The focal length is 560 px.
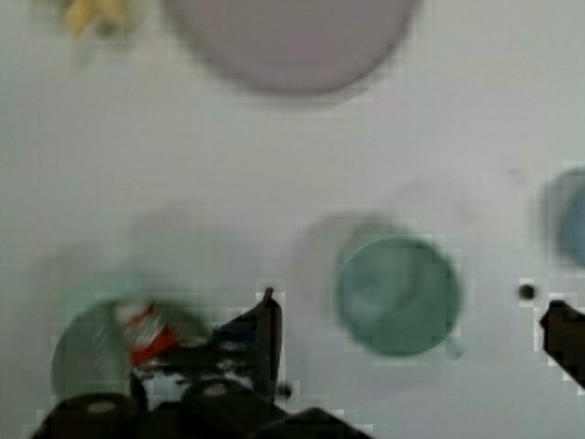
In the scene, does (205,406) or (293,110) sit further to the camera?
(293,110)

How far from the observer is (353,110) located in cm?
57.2

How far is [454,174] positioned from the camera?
0.57 meters

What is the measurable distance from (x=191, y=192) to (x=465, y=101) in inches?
11.58

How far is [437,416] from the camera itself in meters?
0.55

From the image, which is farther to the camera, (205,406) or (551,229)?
(551,229)

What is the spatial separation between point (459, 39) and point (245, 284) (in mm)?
333

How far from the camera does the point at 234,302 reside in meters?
0.56

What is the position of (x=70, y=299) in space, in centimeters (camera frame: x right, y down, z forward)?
(-21.6, 7.7, 55.4)

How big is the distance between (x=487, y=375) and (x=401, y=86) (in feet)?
0.98

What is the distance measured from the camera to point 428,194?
567 mm

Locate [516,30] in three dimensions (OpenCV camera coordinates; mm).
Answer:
(230, -195, 577)

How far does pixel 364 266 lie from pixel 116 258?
0.24 meters

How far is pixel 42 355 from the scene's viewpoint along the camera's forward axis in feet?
1.81

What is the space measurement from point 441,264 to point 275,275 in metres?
0.17

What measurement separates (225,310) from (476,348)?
24.8 cm

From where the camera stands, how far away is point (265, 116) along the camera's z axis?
1.869 ft

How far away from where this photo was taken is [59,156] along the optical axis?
1.842ft

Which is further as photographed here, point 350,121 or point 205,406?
point 350,121

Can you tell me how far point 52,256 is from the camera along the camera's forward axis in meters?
0.56

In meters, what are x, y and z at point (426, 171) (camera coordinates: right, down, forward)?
(0.136, -0.049, 0.569)
